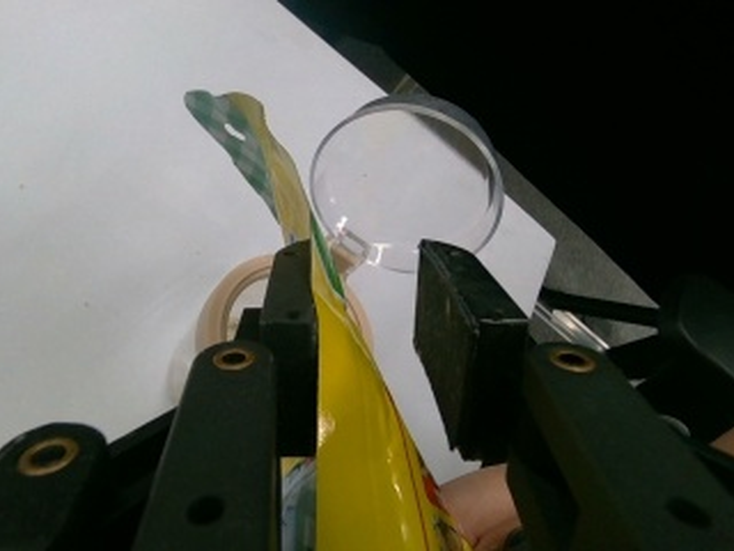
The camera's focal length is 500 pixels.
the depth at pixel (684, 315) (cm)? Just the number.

37.3

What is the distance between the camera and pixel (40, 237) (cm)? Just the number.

26.0

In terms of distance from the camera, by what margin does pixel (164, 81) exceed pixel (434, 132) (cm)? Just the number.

15.3

